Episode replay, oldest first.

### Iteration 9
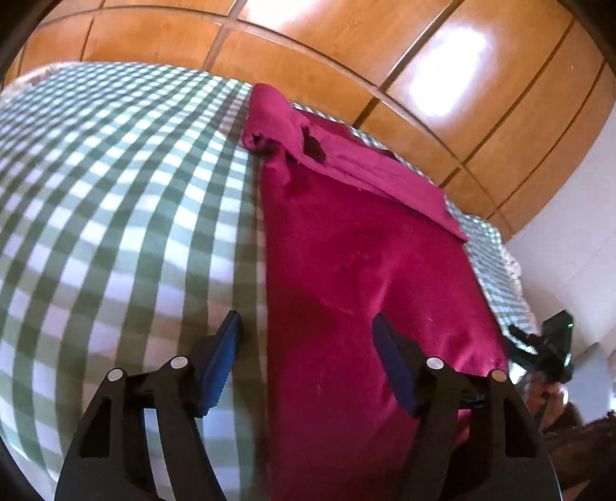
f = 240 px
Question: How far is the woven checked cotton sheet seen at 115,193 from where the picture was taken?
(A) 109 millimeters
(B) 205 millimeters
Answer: (A) 109 millimeters


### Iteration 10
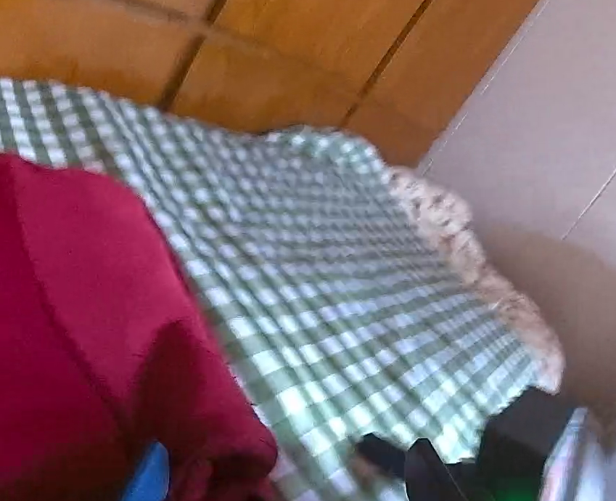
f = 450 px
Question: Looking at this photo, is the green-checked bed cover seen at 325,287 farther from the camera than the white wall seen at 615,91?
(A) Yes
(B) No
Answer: (B) No

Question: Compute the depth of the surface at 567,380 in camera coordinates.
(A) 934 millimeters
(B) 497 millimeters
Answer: (A) 934 millimeters

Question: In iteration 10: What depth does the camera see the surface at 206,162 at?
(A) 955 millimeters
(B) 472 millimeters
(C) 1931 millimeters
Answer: (B) 472 millimeters

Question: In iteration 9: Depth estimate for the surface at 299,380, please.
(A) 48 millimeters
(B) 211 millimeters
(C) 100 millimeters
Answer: (C) 100 millimeters

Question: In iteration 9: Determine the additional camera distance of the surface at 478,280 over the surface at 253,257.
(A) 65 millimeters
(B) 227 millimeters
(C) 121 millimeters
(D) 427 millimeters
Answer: (B) 227 millimeters

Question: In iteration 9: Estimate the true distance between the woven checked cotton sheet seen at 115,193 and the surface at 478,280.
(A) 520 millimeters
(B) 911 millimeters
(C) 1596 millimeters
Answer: (A) 520 millimeters

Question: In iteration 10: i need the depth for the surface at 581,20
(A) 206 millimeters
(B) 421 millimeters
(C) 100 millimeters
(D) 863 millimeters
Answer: (D) 863 millimeters

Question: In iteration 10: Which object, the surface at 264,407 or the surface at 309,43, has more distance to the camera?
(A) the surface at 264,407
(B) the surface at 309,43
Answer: (B) the surface at 309,43

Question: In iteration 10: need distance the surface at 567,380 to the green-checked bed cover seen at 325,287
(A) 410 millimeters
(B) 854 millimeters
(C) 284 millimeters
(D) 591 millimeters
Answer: (B) 854 millimeters

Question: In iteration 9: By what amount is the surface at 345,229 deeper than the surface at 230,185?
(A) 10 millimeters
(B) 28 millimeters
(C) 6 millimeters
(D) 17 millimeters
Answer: (B) 28 millimeters

